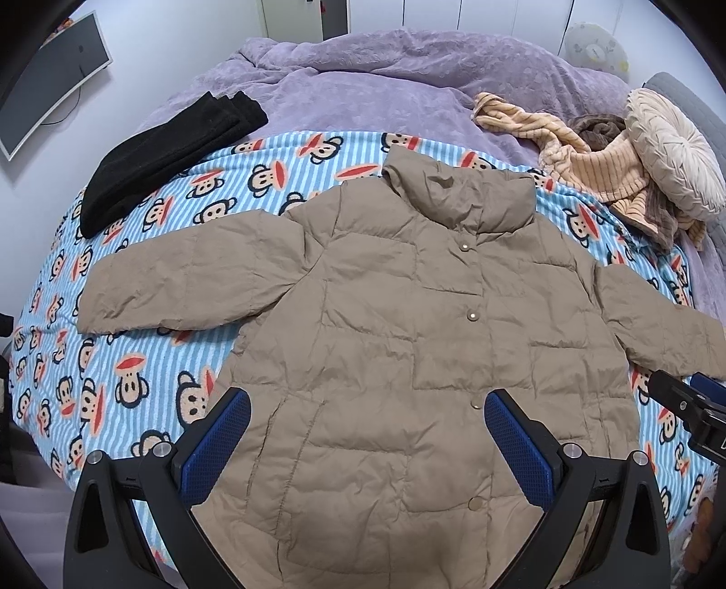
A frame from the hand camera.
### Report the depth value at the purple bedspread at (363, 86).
57.4 centimetres

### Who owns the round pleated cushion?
The photo can't tell us who owns the cushion.

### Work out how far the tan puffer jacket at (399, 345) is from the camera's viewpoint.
29.2 centimetres

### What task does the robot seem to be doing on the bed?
Folding a jacket

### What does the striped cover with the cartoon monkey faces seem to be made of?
Soft fabric

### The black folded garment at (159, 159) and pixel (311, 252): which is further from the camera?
The black folded garment at (159, 159)

